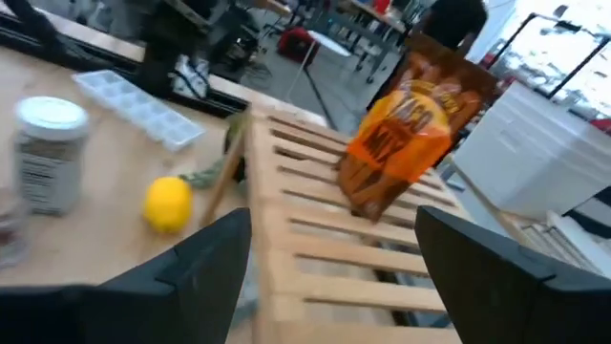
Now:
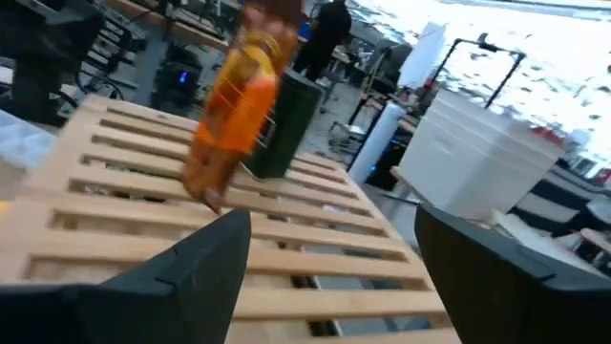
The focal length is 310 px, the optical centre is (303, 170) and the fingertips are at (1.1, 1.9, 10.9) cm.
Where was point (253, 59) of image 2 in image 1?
[424, 108]
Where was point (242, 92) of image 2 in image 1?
[413, 134]
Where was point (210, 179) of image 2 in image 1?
[375, 195]
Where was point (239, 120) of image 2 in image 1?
[408, 156]
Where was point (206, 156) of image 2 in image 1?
[374, 176]
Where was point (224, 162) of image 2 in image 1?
[391, 185]
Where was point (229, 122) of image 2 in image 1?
[396, 155]
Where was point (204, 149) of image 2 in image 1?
[366, 168]
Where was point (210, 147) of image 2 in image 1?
[375, 169]
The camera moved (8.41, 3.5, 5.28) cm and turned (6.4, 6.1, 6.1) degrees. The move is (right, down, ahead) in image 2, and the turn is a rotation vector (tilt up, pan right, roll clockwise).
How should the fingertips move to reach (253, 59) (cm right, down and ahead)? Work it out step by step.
Match in image 1: (424, 108)
Lens distortion: small
With the camera's turn undone = (424, 108) rotated by (-6.4, -6.1, -6.1) degrees = (381, 135)
Shift in x = 381 - 253 = 128 px
Pixels from centre = 381 - 303 = 78 px
Depth = (focal length * move right - pixels from centre * move ahead) / shift = (310 * 8.41 - 78 * 5.28) / 128 = (2607.1 - 411.84) / 128 = 2195.26 / 128 = 17.2 cm
Right of the camera = (x - centre x) * depth / focal length = (253 - 303) * 17.2 / 310 = -2.8 cm
Down from the camera = (y - centre y) * depth / focal length = (59 - 170) * 17.2 / 310 = -6.2 cm
Offset = (right, down, depth) - fingertips = (-2.8, -6.2, 17.2) - (1.1, 1.9, 10.9) = (-3.9, -8.1, 6.3) cm
Between the fingers? no
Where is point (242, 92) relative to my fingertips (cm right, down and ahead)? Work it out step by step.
Match in image 1: (413, 134)
Lens distortion: small
With the camera's turn undone = (413, 134) rotated by (-6.4, -6.1, -6.1) degrees = (374, 160)
Shift in x = 374 - 242 = 132 px
Pixels from centre = 374 - 303 = 71 px
Depth = (focal length * move right - pixels from centre * move ahead) / shift = (310 * 8.41 - 71 * 5.28) / 132 = (2607.1 - 374.88) / 132 = 2232.22 / 132 = 16.9 cm
Right of the camera = (x - centre x) * depth / focal length = (242 - 303) * 16.9 / 310 = -3.3 cm
Down from the camera = (y - centre y) * depth / focal length = (92 - 170) * 16.9 / 310 = -4.3 cm
Offset = (right, down, depth) - fingertips = (-3.3, -4.3, 16.9) - (1.1, 1.9, 10.9) = (-4.4, -6.2, 6.0) cm
Between the fingers? no
